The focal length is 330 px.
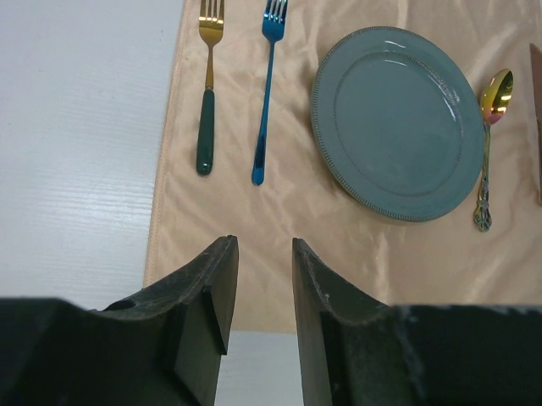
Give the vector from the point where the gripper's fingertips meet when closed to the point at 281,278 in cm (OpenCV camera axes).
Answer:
(1.1, 5.2, 16.3)

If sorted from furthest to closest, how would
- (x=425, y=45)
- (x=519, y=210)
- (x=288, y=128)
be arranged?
1. (x=519, y=210)
2. (x=425, y=45)
3. (x=288, y=128)

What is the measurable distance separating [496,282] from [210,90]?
38.5 centimetres

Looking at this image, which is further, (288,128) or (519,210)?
(519,210)

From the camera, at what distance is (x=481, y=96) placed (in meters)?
0.42

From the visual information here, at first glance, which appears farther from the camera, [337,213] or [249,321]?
[337,213]

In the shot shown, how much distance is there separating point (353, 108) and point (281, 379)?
0.28 m

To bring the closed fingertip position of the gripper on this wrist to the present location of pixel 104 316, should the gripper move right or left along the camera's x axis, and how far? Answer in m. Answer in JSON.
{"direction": "left", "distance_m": 0.017}

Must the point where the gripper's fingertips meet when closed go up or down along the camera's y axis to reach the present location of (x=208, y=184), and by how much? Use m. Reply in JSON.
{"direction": "up", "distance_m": 0.036}

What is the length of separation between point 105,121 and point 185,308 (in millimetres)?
272

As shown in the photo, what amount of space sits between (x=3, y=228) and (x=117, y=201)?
0.08m

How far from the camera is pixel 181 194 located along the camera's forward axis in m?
0.30

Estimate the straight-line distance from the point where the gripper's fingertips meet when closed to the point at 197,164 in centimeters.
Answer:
17.1

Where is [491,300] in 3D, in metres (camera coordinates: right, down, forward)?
(0.251, 0.110, 0.379)

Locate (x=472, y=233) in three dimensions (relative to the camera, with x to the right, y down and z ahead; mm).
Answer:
(231, 33, 384)

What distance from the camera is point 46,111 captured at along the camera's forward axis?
277 mm

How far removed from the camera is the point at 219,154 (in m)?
0.31

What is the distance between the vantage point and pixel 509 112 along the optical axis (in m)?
0.43

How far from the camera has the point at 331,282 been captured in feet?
0.30

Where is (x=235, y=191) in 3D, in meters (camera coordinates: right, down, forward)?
(-0.036, -0.014, 0.310)

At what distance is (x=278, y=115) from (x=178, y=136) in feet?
0.33

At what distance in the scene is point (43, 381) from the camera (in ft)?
0.10

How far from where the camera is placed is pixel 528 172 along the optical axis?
42.4 cm

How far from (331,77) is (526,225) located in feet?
1.01

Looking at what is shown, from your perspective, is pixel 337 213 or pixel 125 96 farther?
pixel 337 213

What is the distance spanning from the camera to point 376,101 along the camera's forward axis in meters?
0.36

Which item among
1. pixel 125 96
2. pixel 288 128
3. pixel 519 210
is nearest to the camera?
pixel 125 96
